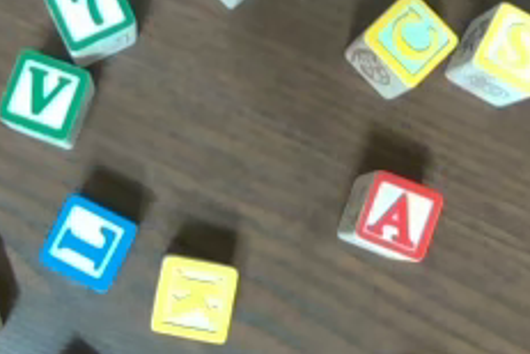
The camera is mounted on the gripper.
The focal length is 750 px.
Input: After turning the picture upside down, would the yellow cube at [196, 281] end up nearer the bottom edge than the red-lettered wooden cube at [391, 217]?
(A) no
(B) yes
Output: A
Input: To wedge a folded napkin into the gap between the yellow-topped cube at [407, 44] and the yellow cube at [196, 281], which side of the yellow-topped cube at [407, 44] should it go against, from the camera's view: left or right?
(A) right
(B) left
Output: B
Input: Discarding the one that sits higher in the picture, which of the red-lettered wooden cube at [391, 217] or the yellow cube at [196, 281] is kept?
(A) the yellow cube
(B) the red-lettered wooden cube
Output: A
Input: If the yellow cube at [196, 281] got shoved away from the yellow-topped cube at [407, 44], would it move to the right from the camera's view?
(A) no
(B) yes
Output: A
